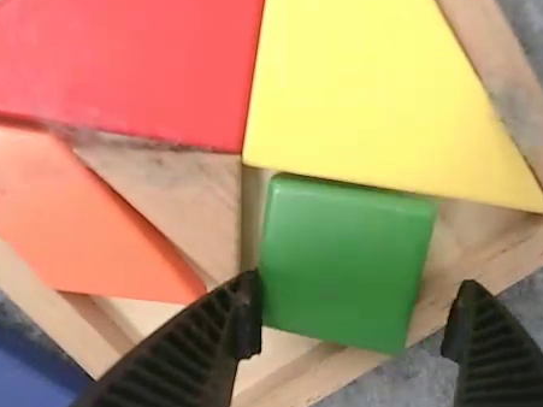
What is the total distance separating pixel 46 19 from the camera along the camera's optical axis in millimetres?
110

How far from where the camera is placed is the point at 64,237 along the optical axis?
12.6 centimetres

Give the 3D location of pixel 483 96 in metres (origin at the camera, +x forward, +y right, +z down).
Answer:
(0.114, 0.045, -0.023)

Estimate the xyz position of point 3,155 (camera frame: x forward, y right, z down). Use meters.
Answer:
(0.119, -0.057, -0.010)

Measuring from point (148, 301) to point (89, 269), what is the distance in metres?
0.02

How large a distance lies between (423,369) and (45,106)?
115 mm

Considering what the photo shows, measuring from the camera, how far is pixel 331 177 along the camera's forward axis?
11.9cm

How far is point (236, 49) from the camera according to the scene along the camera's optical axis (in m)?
0.11

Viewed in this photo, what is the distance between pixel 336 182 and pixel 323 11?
0.04m

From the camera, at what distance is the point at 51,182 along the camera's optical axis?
0.12m

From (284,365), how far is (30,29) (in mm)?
100

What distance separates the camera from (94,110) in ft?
0.38

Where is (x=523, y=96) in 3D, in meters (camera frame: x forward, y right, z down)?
(0.115, 0.054, -0.023)

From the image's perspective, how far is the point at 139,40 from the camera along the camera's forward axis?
111 millimetres

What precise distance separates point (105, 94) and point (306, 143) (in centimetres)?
4.3

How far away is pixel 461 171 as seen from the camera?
119 mm

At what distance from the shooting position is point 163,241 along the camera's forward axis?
130 millimetres
